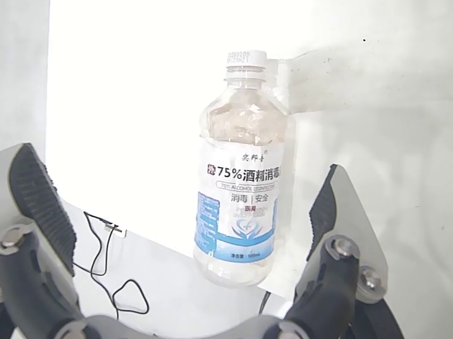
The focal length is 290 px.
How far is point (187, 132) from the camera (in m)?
0.278
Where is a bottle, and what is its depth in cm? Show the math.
Location: (245, 125)
Opposite edges: (234, 285), (247, 51)
Size in pixels = √((247 − 234)² + (285 − 51)²) = 234 px
Real size ≈ 17.3 cm
Depth = focal length × real size ÷ size in pixels = 290 × 17.3 ÷ 234 = 21.4 cm
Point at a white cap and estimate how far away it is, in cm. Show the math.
Location: (247, 57)
Opposite edges: (227, 58), (266, 59)
Size in pixels = √((266 − 227)² + (59 − 58)²) = 39 px
Real size ≈ 2.7 cm
Depth = focal length × real size ÷ size in pixels = 290 × 2.7 ÷ 39 = 20.1 cm
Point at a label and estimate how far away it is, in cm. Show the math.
Location: (239, 177)
Opposite edges: (235, 261), (241, 144)
Size in pixels = √((241 − 235)² + (261 − 144)²) = 117 px
Real size ≈ 8.8 cm
Depth = focal length × real size ÷ size in pixels = 290 × 8.8 ÷ 117 = 21.8 cm
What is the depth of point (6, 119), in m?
1.304
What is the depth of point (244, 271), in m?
0.215
